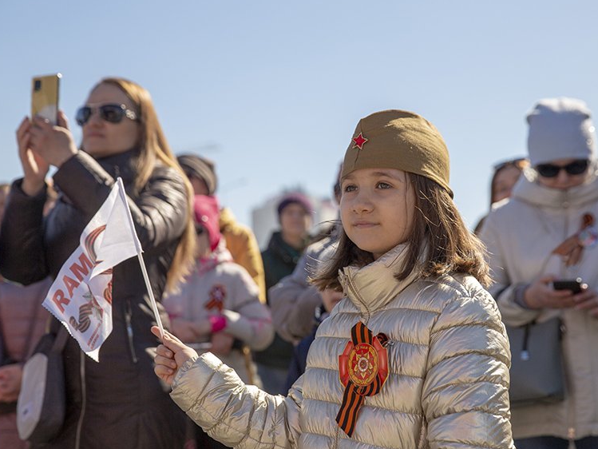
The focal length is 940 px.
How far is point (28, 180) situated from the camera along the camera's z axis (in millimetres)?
3772

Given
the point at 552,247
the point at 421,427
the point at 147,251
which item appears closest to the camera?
the point at 421,427

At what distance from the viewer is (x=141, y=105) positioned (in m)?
4.14

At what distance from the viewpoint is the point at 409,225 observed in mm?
2762

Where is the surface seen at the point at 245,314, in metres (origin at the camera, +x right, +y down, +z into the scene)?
(-0.31, 0.51, 5.40)

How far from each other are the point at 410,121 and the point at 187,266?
1620 millimetres

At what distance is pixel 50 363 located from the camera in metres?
3.67

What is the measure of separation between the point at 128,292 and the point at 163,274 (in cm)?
25

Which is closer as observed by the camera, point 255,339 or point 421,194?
point 421,194

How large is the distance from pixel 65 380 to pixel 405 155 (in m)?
1.76

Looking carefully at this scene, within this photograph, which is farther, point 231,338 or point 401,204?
point 231,338

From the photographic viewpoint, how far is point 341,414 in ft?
8.56

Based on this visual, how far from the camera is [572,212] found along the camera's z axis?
14.8 ft

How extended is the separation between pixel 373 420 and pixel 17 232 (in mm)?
1867

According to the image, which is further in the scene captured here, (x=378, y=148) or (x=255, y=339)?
(x=255, y=339)

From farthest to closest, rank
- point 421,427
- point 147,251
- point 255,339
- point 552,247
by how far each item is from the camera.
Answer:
point 255,339 → point 552,247 → point 147,251 → point 421,427

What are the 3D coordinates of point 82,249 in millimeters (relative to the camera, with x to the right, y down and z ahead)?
(-693, 81, 3055)

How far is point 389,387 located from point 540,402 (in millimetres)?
1889

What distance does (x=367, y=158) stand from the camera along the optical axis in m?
2.75

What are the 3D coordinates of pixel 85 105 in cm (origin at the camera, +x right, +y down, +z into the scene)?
(-92, -51, 410)

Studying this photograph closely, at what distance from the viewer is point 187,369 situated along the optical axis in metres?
2.80

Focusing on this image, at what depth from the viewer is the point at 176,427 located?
3.86m

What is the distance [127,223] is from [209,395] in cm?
67
